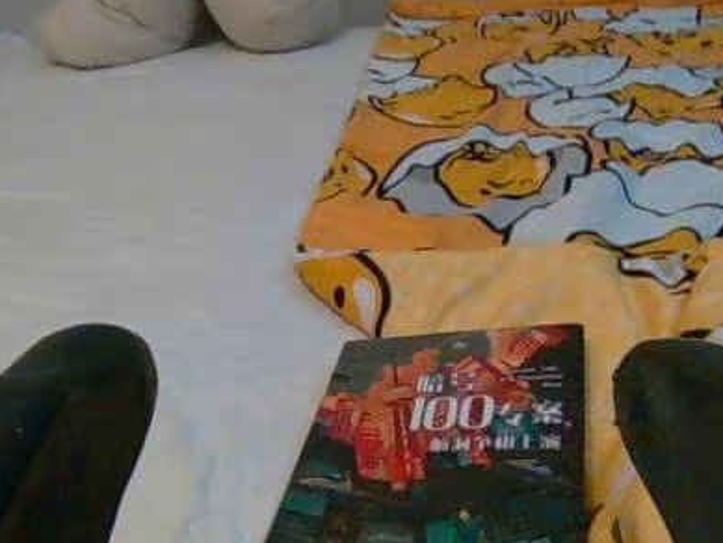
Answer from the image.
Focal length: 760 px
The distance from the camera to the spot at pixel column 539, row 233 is 56 centimeters.
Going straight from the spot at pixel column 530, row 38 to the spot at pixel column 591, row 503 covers 83 centimeters.
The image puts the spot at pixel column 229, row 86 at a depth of 99 centimeters.
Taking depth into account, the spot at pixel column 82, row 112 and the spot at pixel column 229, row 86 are 19 centimeters apart.
